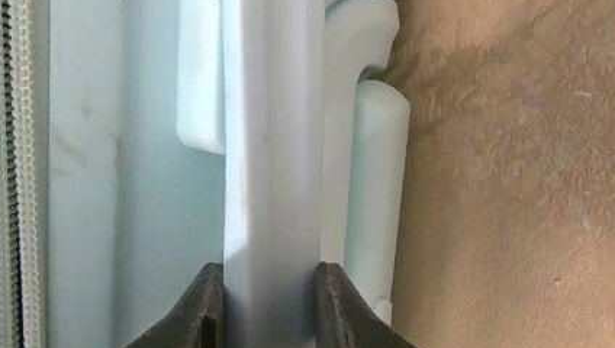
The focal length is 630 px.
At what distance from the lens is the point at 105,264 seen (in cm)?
12.6

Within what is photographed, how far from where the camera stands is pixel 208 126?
0.126 metres

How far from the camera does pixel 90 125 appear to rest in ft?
0.394

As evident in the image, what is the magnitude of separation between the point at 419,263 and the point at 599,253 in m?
0.059

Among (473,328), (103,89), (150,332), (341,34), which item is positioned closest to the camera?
(150,332)

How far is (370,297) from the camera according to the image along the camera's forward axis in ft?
0.595

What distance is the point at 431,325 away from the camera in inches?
7.98

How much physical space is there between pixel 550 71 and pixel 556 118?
12mm

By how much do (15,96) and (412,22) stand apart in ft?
0.431

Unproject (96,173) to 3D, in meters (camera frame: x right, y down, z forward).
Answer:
(-0.042, 0.000, 0.122)

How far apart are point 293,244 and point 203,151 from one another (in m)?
0.029

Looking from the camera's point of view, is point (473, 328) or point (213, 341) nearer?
point (213, 341)

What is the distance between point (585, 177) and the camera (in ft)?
0.535

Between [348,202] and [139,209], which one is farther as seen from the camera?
[348,202]

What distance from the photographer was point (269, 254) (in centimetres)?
12.4

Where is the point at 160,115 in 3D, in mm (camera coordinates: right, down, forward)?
(-31, -12, 130)

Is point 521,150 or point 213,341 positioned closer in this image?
point 213,341

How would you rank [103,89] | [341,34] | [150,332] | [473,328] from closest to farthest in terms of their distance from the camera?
1. [150,332]
2. [103,89]
3. [341,34]
4. [473,328]

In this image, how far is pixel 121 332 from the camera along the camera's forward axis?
5.18 inches

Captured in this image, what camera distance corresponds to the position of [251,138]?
0.122 metres

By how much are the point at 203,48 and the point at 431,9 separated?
0.098 metres

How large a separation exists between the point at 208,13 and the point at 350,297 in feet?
0.200

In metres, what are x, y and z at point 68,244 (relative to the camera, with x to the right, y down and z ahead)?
(-0.047, 0.014, 0.120)
